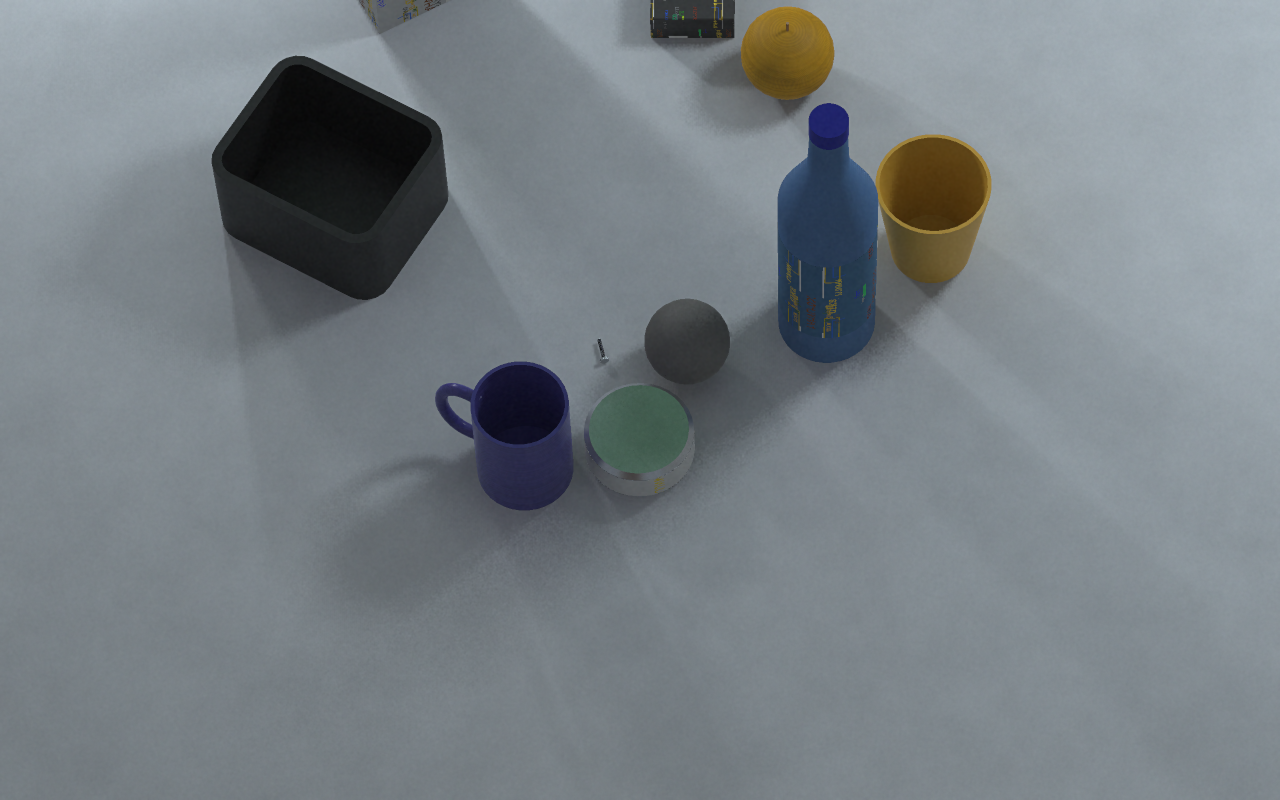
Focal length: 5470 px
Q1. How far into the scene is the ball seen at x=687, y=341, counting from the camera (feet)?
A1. 13.8 feet

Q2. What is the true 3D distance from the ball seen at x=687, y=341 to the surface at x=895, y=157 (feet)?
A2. 0.7 feet

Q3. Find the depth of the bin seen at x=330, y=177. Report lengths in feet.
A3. 14.3 feet

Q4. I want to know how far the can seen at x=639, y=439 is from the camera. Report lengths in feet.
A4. 13.8 feet

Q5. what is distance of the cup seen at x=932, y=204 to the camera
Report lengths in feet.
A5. 14.1 feet

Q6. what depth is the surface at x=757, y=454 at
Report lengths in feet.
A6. 13.9 feet

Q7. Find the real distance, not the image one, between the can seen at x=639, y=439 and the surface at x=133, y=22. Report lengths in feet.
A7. 1.9 feet

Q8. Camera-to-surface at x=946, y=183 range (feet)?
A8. 14.1 feet

